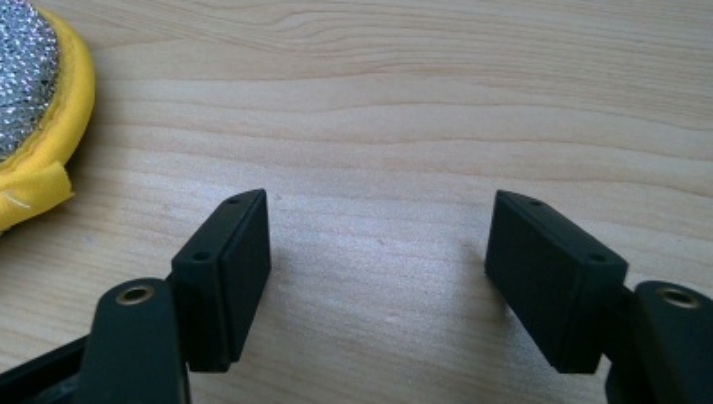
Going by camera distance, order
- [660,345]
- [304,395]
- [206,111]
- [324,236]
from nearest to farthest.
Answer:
[660,345] → [304,395] → [324,236] → [206,111]

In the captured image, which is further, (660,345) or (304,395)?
(304,395)

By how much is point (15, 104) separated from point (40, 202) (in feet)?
0.090

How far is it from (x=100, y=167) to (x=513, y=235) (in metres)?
0.124

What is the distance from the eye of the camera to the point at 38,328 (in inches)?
3.89

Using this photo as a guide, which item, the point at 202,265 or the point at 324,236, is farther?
the point at 324,236

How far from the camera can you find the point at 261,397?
3.66 inches

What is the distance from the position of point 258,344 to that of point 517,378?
0.066m

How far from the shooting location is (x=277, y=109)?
13.6cm

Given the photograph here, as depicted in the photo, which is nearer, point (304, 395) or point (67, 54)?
point (304, 395)

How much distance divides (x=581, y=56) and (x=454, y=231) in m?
0.096

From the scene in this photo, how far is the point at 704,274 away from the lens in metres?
0.112

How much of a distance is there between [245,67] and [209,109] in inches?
0.91

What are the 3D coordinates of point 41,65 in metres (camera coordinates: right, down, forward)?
(-0.091, -0.039, 0.109)

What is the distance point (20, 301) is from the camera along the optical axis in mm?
102

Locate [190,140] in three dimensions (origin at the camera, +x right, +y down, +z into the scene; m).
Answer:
(-0.056, -0.021, 0.129)

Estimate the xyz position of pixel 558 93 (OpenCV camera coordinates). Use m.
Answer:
(0.074, -0.040, 0.143)

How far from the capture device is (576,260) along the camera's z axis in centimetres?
6.6

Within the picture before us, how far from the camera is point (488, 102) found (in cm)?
14.0

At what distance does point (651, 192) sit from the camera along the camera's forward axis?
0.124 metres

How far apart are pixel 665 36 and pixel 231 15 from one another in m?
0.177

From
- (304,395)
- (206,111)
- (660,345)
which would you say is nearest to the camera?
(660,345)

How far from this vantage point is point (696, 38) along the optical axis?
0.524 feet
